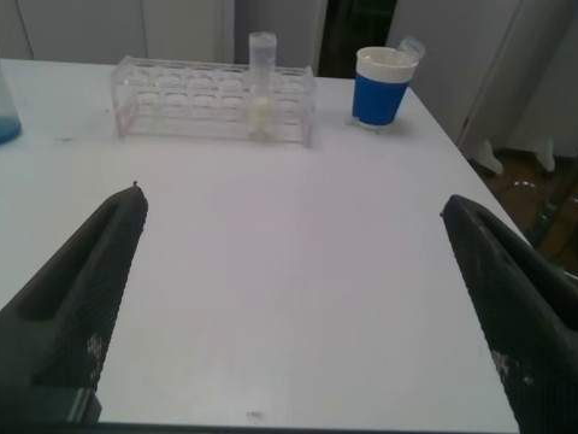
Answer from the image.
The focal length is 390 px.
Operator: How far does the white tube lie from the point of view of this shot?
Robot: 463 millimetres
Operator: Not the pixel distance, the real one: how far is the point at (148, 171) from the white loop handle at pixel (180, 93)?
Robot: not in the image
